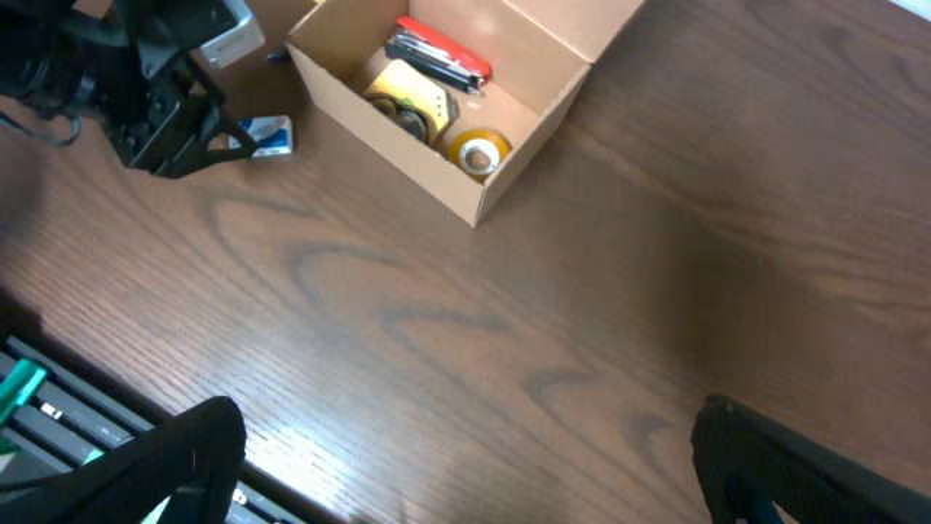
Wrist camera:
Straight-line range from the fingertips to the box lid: 14.3 in.
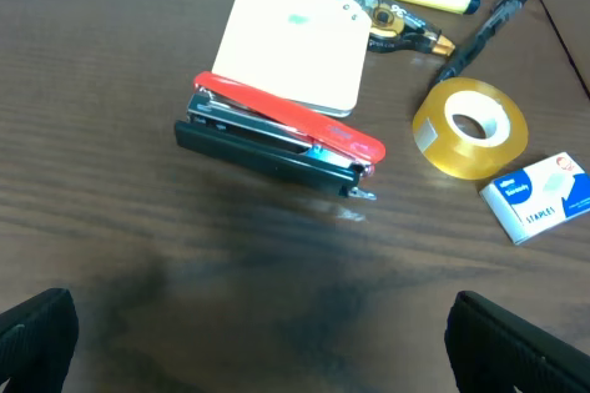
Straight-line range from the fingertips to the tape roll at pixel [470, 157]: 6.2 in.
